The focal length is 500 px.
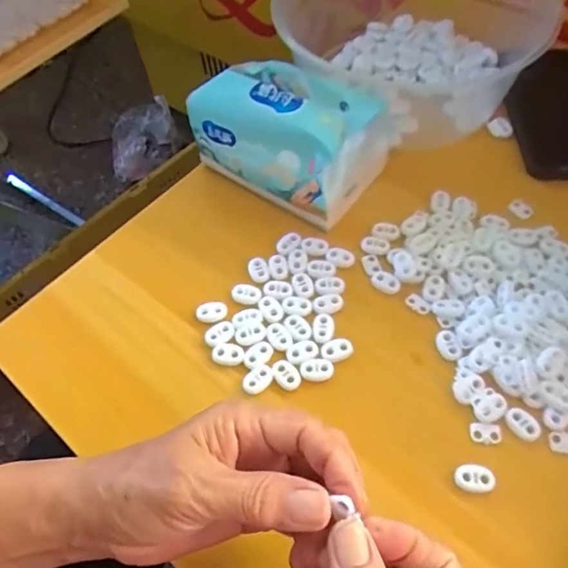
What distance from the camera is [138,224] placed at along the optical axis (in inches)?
16.96

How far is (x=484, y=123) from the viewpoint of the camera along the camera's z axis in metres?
0.454

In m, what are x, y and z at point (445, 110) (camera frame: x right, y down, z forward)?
(0.151, -0.162, 0.467)

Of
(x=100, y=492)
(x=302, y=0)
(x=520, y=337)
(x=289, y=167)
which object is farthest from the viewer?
(x=302, y=0)

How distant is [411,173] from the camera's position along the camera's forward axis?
0.448m

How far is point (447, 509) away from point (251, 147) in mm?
291

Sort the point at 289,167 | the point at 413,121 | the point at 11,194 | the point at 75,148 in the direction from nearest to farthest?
1. the point at 289,167
2. the point at 413,121
3. the point at 11,194
4. the point at 75,148

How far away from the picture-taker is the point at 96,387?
368 millimetres

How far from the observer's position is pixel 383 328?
36.1 cm

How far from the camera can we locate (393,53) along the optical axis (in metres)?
0.509

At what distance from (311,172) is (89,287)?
0.197m

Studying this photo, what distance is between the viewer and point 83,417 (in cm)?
36.1

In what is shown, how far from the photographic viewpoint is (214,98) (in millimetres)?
399

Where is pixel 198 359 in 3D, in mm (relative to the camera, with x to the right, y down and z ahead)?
(-62, 55, 366)

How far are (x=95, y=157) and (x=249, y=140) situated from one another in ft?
3.372

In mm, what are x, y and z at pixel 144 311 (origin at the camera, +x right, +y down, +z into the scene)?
(-107, 21, 385)

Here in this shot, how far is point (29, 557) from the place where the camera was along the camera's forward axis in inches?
10.05

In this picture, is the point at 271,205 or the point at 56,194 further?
the point at 56,194

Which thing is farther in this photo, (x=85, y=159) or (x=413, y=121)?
(x=85, y=159)

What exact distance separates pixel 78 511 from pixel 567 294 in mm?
344

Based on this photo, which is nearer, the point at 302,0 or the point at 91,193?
the point at 302,0

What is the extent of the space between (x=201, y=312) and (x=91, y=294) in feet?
0.313

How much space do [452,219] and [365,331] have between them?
0.123 meters
